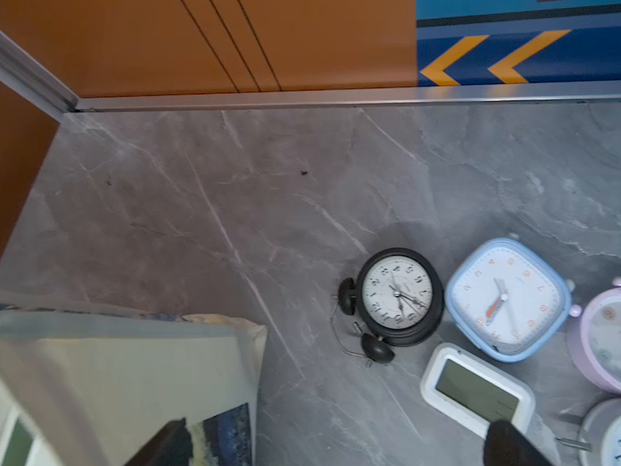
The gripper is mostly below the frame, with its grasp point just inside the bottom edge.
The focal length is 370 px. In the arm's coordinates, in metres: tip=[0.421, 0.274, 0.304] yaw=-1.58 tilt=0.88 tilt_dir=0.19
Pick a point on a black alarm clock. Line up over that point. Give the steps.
Black alarm clock: pixel (393, 293)
Where the gripper would land: (409, 411)
Gap right in the image ≈ -0.007 m
Gap up in the image ≈ 0.099 m
Image right, in the arm's axes = (cos(yaw), sin(yaw)) = (cos(-1.58), sin(-1.58)) = (-0.009, -1.000)
Image up, in the arm's axes = (-sin(yaw), cos(yaw)) = (1.000, -0.009)
Move = gap right * image right + gap up * image up = -0.007 * (-0.009, -1.000) + 0.099 * (1.000, -0.009) = (0.099, 0.006) m
Target = tip + move = (0.421, 0.274) + (0.099, 0.006) = (0.520, 0.280) m
Length of the move = sqrt(0.099^2 + 0.006^2) = 0.099 m
Lined up before the move (within 0.02 m)? 0.099 >= 0.02, so no
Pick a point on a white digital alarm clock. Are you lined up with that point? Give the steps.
White digital alarm clock: pixel (480, 395)
Where the gripper would land: (409, 411)
Gap right in the image ≈ 0.064 m
Gap up in the image ≈ 0.014 m
Image right, in the arm's axes = (cos(yaw), sin(yaw)) = (cos(-1.58), sin(-1.58)) = (-0.009, -1.000)
Image up, in the arm's axes = (-sin(yaw), cos(yaw)) = (1.000, -0.009)
Move = gap right * image right + gap up * image up = 0.064 * (-0.009, -1.000) + 0.014 * (1.000, -0.009) = (0.013, -0.064) m
Target = tip + move = (0.421, 0.274) + (0.013, -0.064) = (0.434, 0.210) m
Length of the move = sqrt(0.013^2 + (-0.064)^2) = 0.065 m
Lined up (within 0.02 m)? 0.065 >= 0.02, so no
